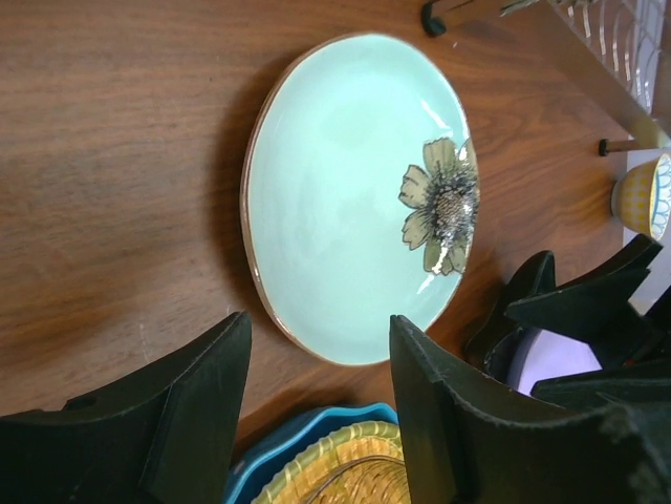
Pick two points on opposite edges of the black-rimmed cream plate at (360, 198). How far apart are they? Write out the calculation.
True span ≈ 18.7 cm
Edge pixels: (360, 35), (360, 363)
Span in pixels = 363 - 35 = 328 px
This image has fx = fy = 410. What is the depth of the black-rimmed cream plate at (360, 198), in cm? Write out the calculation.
Depth = focal length · true span / span in pixels = 410 · 18.7 / 328 = 23.4 cm
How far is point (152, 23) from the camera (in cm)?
17.5
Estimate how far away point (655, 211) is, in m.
0.581
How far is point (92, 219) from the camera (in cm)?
17.0
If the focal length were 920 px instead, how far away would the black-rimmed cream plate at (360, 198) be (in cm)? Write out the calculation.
Depth = focal length · true span / span in pixels = 920 · 18.7 / 328 = 52.5 cm
